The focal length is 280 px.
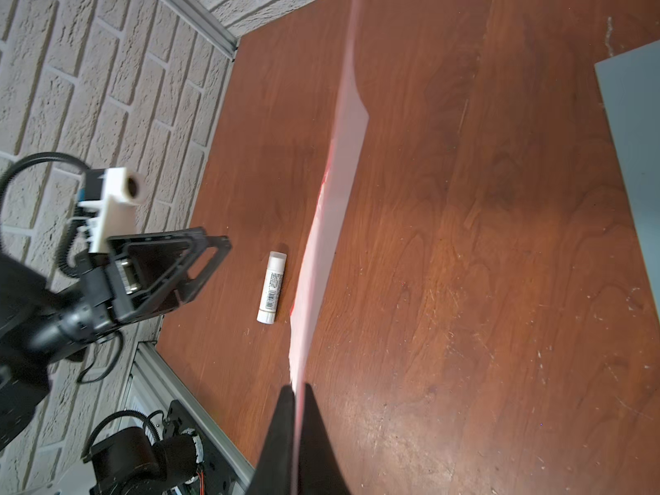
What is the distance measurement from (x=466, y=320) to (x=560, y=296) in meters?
0.07

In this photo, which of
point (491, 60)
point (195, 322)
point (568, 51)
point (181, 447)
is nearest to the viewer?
point (568, 51)

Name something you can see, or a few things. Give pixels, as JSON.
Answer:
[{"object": "letter", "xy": [339, 171]}]

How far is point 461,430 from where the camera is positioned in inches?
10.61

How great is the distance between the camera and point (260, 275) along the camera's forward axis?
0.45 metres

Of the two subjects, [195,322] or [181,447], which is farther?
[195,322]

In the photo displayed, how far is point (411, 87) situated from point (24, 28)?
2.017 ft

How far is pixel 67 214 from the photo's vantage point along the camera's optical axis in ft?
1.54

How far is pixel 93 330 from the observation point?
0.22 m

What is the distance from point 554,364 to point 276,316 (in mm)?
305

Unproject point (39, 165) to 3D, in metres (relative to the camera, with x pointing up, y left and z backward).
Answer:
(0.136, 0.514, -0.425)

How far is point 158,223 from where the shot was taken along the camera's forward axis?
2.004 ft

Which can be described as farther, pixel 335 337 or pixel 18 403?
pixel 335 337

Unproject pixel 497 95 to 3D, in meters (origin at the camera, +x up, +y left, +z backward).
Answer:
(0.144, -0.166, -0.303)

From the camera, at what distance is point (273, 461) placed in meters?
0.06

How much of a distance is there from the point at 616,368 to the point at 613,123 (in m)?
0.18

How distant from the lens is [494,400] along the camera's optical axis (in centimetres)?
26.1

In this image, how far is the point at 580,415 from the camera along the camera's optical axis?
235 millimetres
